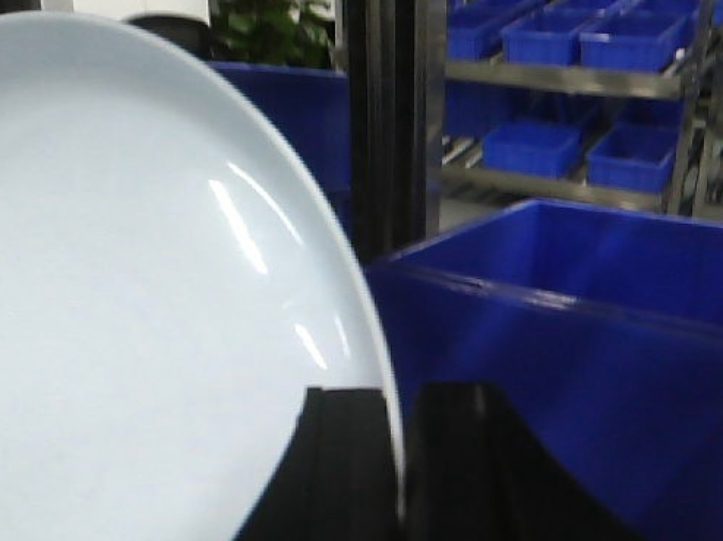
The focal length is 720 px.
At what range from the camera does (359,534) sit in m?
0.085

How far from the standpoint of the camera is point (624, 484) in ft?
1.789

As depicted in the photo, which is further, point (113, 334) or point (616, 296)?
point (616, 296)

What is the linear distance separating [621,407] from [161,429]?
433 mm

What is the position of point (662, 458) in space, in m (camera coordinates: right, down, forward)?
(0.217, 0.136, 0.525)

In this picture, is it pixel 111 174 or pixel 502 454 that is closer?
pixel 502 454

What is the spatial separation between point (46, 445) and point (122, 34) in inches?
4.00

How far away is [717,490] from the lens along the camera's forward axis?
0.502 m

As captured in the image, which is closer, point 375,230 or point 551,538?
point 551,538

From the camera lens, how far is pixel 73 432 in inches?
7.29

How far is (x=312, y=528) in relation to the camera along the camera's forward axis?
85 mm

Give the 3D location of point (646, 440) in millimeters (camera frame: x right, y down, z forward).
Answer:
(207, 124, 531)

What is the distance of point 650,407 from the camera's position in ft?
1.720

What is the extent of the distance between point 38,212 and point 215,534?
90mm

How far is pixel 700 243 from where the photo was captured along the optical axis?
89.9 centimetres

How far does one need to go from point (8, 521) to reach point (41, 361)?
0.039 metres

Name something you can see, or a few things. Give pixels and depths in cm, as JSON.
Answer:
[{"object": "blue bin", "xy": [615, 335], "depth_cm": 53.1}, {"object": "plate", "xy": [104, 322], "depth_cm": 18.4}]

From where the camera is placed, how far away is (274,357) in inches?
6.78
